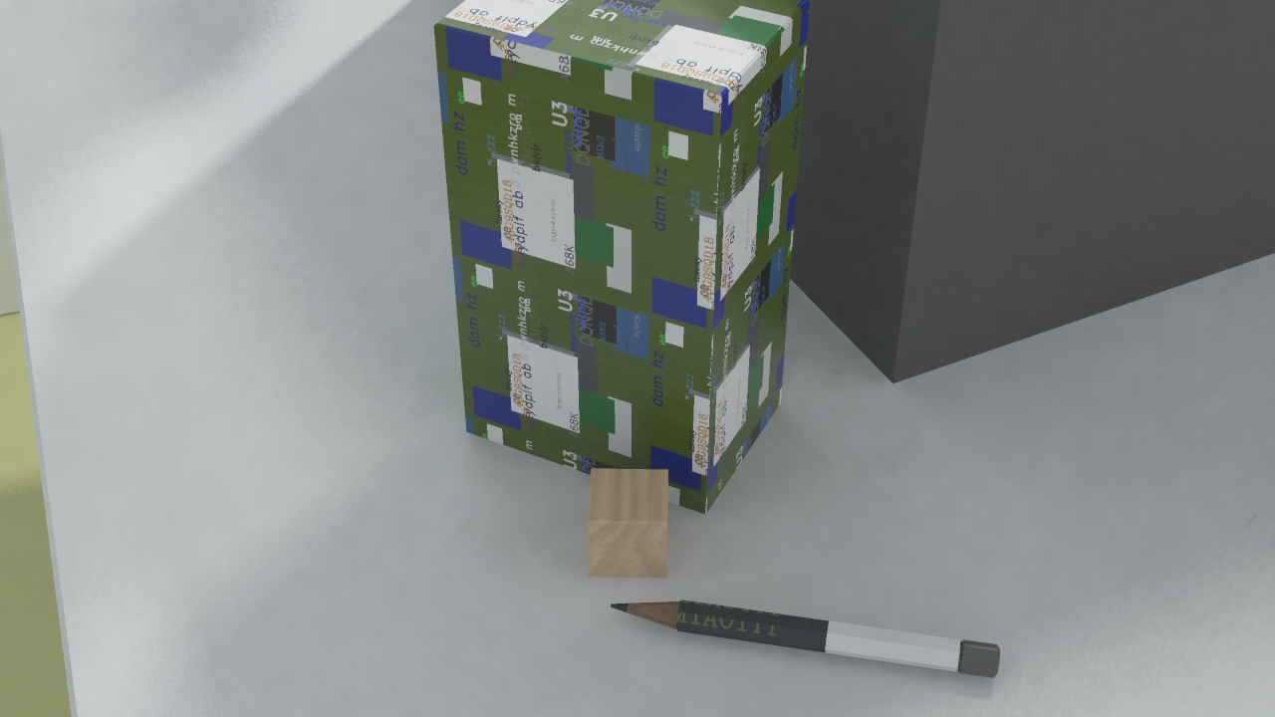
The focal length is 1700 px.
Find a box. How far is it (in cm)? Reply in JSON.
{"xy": [624, 225], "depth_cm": 50.6}
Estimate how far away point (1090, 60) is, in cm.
56.7
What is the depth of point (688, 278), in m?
0.506
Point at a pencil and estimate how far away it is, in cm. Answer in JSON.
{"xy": [822, 635], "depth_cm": 51.0}
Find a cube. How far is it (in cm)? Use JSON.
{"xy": [628, 523], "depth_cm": 52.5}
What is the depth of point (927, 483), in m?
0.575
